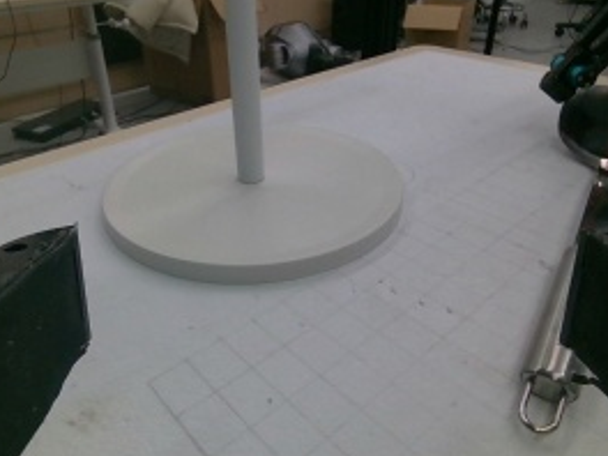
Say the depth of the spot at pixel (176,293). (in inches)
10.6
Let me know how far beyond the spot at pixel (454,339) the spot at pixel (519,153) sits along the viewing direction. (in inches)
6.9
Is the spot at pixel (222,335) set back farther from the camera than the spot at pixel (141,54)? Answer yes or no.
No
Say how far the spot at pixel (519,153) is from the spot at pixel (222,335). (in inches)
11.8
